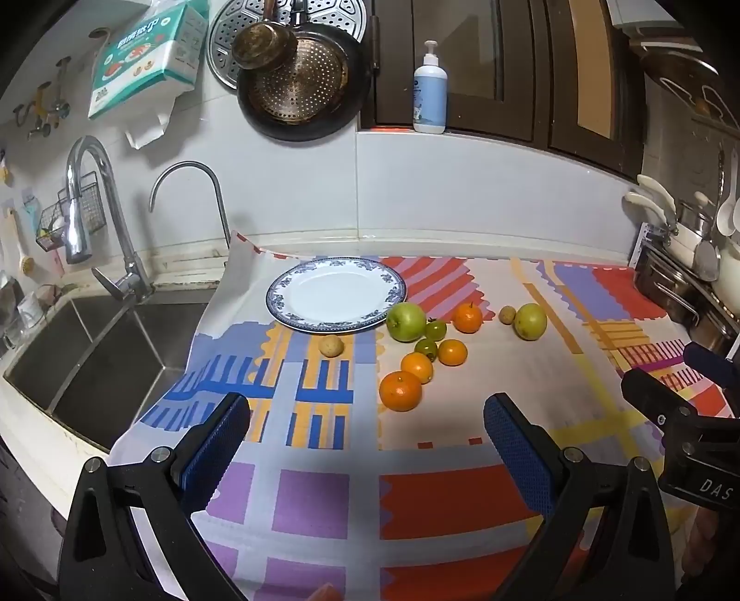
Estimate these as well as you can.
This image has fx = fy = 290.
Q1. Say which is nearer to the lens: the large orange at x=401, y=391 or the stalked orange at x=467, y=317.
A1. the large orange

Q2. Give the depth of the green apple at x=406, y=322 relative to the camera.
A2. 335 millimeters

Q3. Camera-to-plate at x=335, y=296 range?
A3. 445 millimeters

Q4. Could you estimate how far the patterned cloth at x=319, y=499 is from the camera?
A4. 200 millimeters

